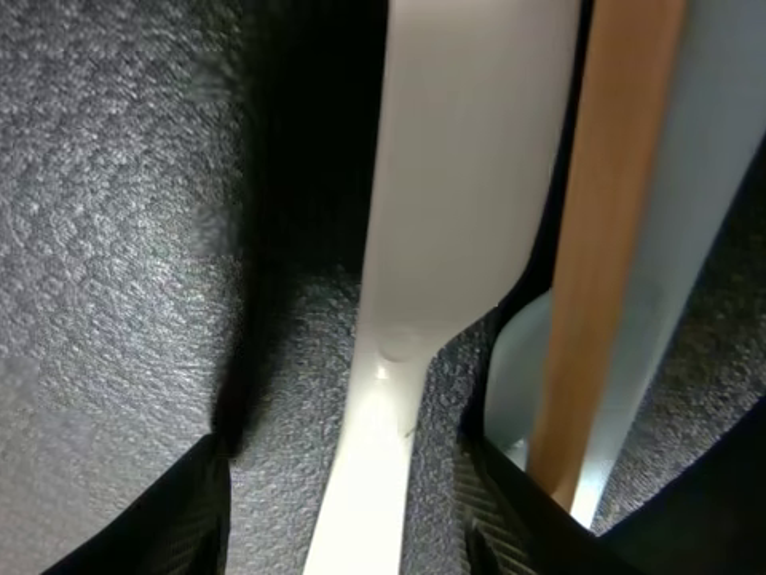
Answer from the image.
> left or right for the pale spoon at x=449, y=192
Right.
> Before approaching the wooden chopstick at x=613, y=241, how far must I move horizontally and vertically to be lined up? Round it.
Right by 2 inches; up by 2 inches.
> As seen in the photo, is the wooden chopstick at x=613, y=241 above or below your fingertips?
Above.
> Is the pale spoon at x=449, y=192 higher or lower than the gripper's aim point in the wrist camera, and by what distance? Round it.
Up by 2 inches.
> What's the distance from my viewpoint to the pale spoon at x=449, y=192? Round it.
About 3 inches.
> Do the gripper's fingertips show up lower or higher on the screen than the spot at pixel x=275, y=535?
Higher.
